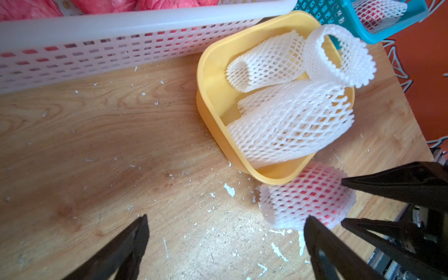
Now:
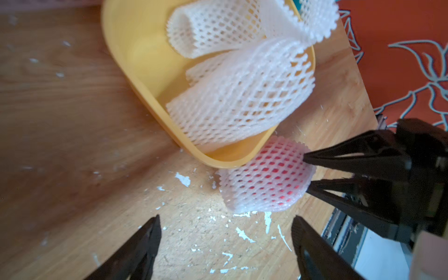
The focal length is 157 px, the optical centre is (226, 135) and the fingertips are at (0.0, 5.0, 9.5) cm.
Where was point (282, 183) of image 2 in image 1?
[320, 207]
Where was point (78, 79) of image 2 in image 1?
[166, 107]
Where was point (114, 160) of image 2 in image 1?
[182, 167]
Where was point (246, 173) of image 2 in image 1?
[285, 193]
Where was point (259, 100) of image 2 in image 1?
[303, 131]
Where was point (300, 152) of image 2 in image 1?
[337, 178]
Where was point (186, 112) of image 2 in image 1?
[240, 134]
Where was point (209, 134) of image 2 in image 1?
[256, 154]
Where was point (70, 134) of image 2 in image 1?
[158, 145]
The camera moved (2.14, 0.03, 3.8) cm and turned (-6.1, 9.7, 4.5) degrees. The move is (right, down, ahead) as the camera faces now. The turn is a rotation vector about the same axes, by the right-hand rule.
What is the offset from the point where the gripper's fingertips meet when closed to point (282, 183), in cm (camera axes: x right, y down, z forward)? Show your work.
In image 1: (320, 207)
Lens distortion: small
With the camera's turn undone = (320, 207) rotated by (6.1, -9.7, -4.5) degrees = (288, 177)
Shift in x = 288 - 282 = 6 px, too small to triangulate
Estimated depth ≈ 16.3 cm
Right of the camera ≈ 5.8 cm
Down from the camera ≈ 4.7 cm
From the fingertips = (right, down, depth) - fingertips = (5.8, 4.7, 16.3) - (0.0, 5.0, 9.5) = (5.8, -0.3, 6.8) cm
Is that point where the fingertips would close? no
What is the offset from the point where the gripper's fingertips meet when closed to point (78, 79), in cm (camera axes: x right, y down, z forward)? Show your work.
In image 1: (166, 107)
Lens distortion: small
With the camera's turn undone = (166, 107) rotated by (6.1, -9.7, -4.5) degrees = (128, 93)
Shift in x = 128 - 78 = 50 px
Pixels from centre = 128 - 226 = -98 px
Depth = (focal length * move right - pixels from centre * move ahead) / shift = (157 * 2.14 - (-98) * 3.8) / 50 = (335.98 - (-372.4)) / 50 = 708.38 / 50 = 14.2 cm
Right of the camera ≈ -13.4 cm
Down from the camera ≈ -4.7 cm
From the fingertips = (right, down, depth) - fingertips = (-13.4, -4.7, 14.2) - (0.0, 5.0, 9.5) = (-13.4, -9.7, 4.7) cm
Is that point where the fingertips would close? no
